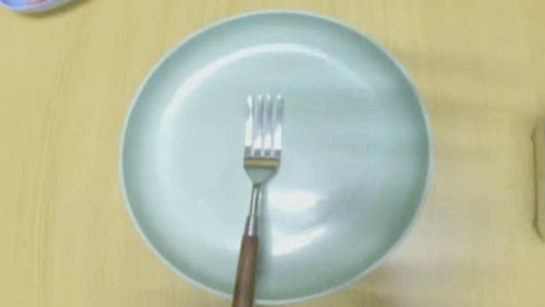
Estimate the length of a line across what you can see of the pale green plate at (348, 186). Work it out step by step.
Actual span ≈ 20.0 cm
Edges: (121, 157), (429, 157)
Span in pixels = 429 - 121 = 308 px
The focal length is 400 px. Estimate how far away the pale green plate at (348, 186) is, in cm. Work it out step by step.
Distance = focal length · actual span / span in pixels = 400 · 20.0 / 308 = 26.0 cm
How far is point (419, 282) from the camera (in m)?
0.234
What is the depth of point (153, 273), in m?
0.266
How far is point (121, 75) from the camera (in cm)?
29.8
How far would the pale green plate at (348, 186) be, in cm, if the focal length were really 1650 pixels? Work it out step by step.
Distance = focal length · actual span / span in pixels = 1650 · 20.0 / 308 = 107.1 cm
